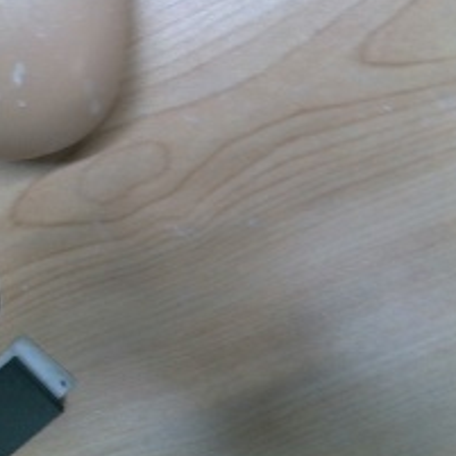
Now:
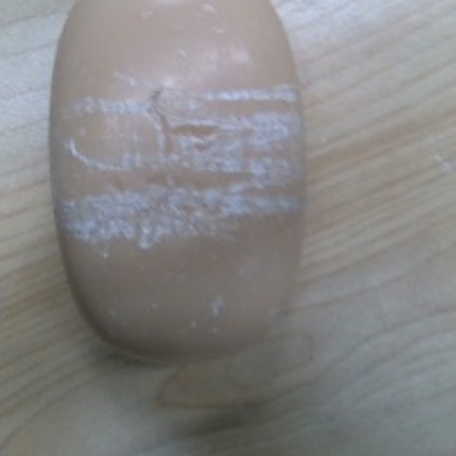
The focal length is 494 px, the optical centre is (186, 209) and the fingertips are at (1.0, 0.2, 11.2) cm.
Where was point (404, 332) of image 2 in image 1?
[267, 136]
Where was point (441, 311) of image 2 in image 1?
[304, 112]
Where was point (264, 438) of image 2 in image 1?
[124, 256]
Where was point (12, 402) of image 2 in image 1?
out of view
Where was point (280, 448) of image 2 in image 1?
[142, 265]
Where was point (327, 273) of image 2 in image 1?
[176, 75]
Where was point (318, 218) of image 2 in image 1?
[160, 17]
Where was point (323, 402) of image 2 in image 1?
[183, 215]
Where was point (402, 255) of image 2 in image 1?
[257, 51]
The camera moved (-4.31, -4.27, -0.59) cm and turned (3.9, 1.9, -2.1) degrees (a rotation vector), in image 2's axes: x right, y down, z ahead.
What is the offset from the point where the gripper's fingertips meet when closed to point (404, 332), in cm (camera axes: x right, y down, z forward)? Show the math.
In image 1: (267, 136)
Lens distortion: small
Corrected for the turn = (267, 136) rotated by (-3.9, -1.9, 2.1) degrees = (252, 173)
Parallax in y = 173 − 332 = -159 px
Pixels from centre = 173 − 209 = -36 px
Depth = (focal length × move down − pixels from centre × move ahead) / parallax = (494 × (-4.27) − (-36) × (-0.59)) / (-159) = (-2109.38 − 21.24) / (-159) = -2130.62 / (-159) = 13.4 cm
Right of the camera = (x − centre x) × depth / focal length = (404 − 186) × 13.4 / 494 = 5.9 cm
Down from the camera = (y − centre y) × depth / focal length = (332 − 209) × 13.4 / 494 = 3.3 cm
From the fingertips = (right, down, depth) − fingertips = (5.9, 3.3, 13.4) − (1.0, 0.2, 11.2) = (4.9, 3.1, 2.2) cm
Between the fingers? no
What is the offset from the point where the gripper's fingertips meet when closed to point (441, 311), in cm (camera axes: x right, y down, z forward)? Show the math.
In image 1: (304, 112)
Lens distortion: small
Corrected for the turn = (304, 112) rotated by (-3.9, -1.9, 2.1) degrees = (288, 151)
Parallax in y = 151 − 311 = -160 px
Pixels from centre = 151 − 209 = -58 px
Depth = (focal length × move down − pixels from centre × move ahead) / parallax = (494 × (-4.27) − (-58) × (-0.59)) / (-160) = (-2109.38 − 34.22) / (-160) = -2143.6 / (-160) = 13.4 cm
Right of the camera = (x − centre x) × depth / focal length = (441 − 186) × 13.4 / 494 = 6.9 cm
Down from the camera = (y − centre y) × depth / focal length = (311 − 209) × 13.4 / 494 = 2.8 cm
From the fingertips = (right, down, depth) − fingertips = (6.9, 2.8, 13.4) − (1.0, 0.2, 11.2) = (5.9, 2.6, 2.2) cm
Between the fingers? no
